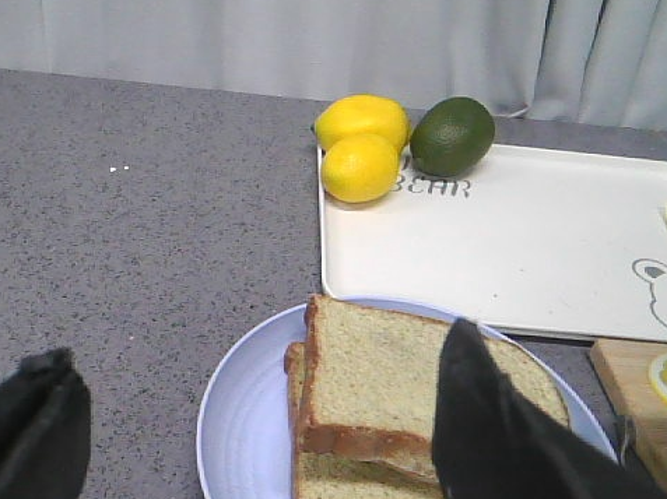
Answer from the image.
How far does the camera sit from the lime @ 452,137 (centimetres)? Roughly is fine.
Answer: I'd estimate 61 centimetres.
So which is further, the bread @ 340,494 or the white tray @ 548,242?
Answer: The white tray sits farther back.
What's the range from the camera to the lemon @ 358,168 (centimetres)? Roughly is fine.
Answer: Roughly 56 centimetres from the viewpoint.
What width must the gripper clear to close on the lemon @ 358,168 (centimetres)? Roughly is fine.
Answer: That'd be about 6 centimetres.
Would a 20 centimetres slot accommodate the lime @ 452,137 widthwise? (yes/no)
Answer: yes
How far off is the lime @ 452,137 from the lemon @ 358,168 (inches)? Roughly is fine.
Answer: I'd say 4 inches.
